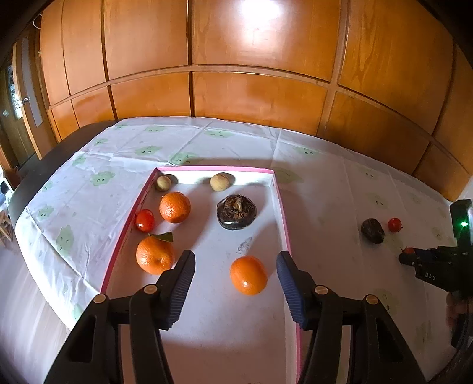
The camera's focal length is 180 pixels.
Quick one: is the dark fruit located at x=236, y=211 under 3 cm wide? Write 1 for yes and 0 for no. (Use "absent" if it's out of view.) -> 0
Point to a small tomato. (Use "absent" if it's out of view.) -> x=145, y=220
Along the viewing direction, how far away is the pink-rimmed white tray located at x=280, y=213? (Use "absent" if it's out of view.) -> Its depth is about 21.3 cm.
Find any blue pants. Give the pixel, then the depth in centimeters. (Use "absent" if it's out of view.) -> absent
